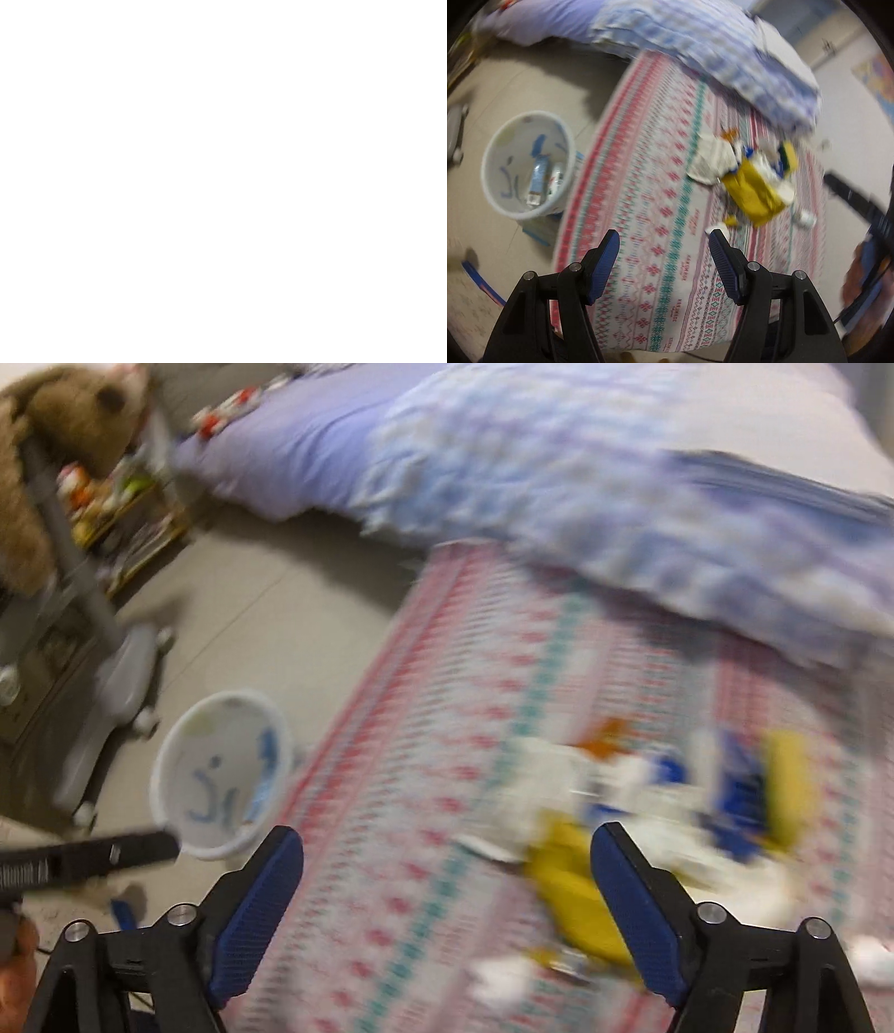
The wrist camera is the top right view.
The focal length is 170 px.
1. Is the rug at pixel <659, 173> at a shallower depth than the blue milk carton at pixel <537, 178>? Answer in JSON.
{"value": true}
2. the depth at pixel <765, 214>? In cm, please. Round it. Answer in JSON.
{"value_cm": 26}
3. How far from the camera would you say pixel <645, 259> is? In cm, please. Round it. Answer in JSON.
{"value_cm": 22}
4. Which has the larger depth value, pixel <672, 73> or pixel <615, 179>? Answer in JSON.
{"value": "pixel <672, 73>"}
